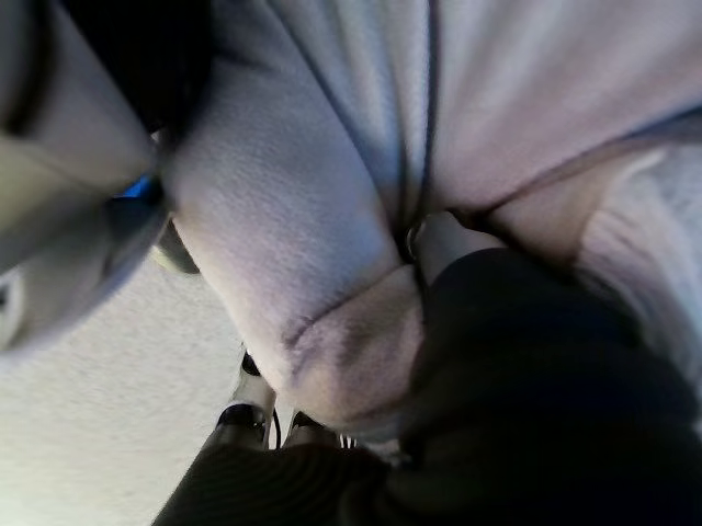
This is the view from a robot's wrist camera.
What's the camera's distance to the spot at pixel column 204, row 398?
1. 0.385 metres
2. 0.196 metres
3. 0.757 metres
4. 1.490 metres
1

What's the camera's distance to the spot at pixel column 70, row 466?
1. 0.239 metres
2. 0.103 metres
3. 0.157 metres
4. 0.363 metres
4

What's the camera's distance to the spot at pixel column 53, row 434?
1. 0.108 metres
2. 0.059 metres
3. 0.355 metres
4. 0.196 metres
3

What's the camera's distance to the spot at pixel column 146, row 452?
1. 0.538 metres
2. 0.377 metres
2

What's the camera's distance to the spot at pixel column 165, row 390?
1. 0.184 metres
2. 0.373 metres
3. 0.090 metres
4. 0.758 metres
2

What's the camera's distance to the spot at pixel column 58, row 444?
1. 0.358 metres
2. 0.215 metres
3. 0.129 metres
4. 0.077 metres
1

